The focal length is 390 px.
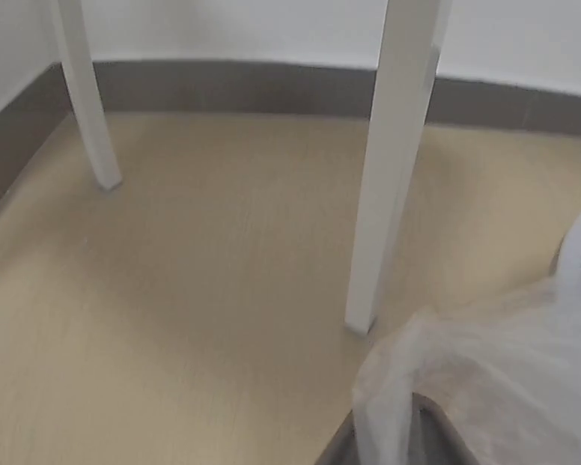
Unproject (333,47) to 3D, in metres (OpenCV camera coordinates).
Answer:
(0.055, -0.272, 0.531)

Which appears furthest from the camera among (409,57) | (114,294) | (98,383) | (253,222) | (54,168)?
(54,168)

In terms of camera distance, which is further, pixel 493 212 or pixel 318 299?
pixel 493 212

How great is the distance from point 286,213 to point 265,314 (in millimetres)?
140

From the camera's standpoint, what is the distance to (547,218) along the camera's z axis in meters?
0.456

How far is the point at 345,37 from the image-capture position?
51.9 centimetres

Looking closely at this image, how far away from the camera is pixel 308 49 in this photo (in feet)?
1.764

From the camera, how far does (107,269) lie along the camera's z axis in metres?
0.423

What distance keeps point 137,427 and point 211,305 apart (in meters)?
0.133

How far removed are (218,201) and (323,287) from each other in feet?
0.594

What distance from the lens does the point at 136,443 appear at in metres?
0.303

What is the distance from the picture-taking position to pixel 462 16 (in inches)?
18.49

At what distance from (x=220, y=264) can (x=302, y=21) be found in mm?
352

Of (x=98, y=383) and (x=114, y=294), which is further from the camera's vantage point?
(x=114, y=294)

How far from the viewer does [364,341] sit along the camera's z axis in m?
0.359

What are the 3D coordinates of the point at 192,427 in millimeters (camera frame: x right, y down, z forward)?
(-86, 161, 313)

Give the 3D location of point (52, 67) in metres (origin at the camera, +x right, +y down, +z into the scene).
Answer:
(-0.406, -0.257, 0.579)

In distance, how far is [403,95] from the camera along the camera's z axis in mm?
184

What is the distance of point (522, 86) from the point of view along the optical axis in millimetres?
533

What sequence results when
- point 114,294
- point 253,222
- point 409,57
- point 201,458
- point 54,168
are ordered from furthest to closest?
point 54,168 → point 253,222 → point 114,294 → point 201,458 → point 409,57

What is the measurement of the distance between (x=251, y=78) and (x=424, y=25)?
0.461 metres

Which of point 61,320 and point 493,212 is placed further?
point 493,212

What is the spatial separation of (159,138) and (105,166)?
0.119 m
